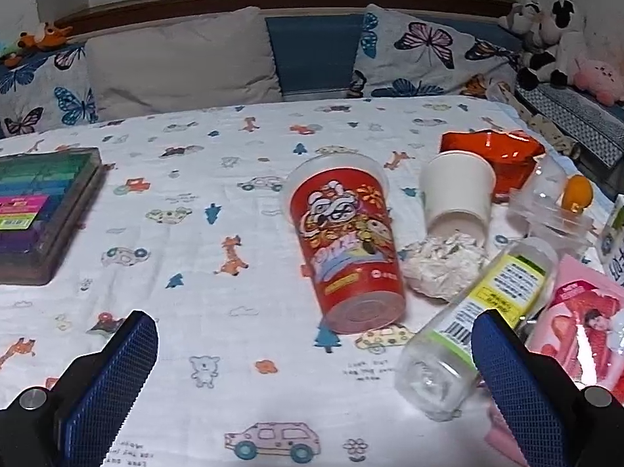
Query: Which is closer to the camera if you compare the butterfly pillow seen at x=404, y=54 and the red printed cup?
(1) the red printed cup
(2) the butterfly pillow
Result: 1
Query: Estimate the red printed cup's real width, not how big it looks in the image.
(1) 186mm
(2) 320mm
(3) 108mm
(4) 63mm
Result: 4
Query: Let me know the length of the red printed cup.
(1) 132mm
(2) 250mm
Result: 1
